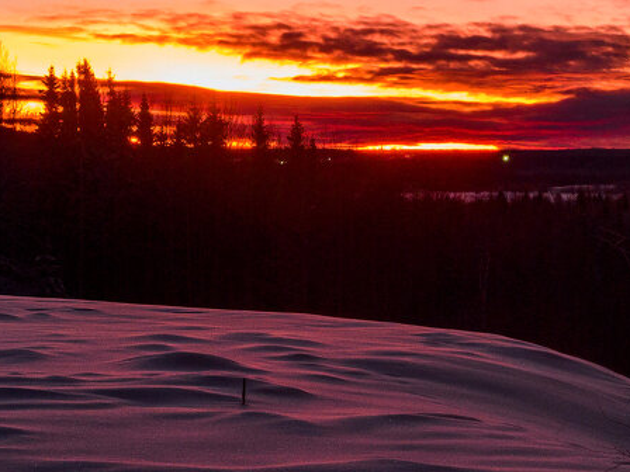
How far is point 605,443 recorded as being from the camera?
6.93m

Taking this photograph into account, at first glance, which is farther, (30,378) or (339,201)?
(339,201)

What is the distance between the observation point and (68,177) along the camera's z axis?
46.6 m

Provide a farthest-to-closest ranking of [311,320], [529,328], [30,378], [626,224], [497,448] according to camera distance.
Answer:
[529,328]
[311,320]
[30,378]
[497,448]
[626,224]

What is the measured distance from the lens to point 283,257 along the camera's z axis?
150 feet

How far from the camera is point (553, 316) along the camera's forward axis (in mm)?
45429

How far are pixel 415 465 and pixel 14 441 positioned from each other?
2.09 m

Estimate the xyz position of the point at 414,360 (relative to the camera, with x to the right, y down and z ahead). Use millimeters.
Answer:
(917, 1122, 8469)

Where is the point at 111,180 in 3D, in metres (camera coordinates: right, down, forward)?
(-9.63, -2.85, 46.89)

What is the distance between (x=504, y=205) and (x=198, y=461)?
5578 cm

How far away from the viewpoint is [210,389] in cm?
673

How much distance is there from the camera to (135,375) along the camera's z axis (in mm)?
7152

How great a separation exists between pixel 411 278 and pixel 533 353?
38103 mm

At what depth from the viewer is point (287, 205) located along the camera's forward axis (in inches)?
1863

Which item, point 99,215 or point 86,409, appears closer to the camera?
point 86,409

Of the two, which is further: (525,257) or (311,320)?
(525,257)

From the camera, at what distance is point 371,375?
7766 millimetres

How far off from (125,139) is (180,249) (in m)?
7.07

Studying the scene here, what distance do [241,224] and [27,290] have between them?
10016 millimetres

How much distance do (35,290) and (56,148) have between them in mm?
7849

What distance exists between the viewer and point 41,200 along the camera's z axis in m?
47.6

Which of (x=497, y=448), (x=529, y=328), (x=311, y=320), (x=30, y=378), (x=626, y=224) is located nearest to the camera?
(x=626, y=224)

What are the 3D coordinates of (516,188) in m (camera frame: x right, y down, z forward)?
(16.77, -3.79, 74.79)
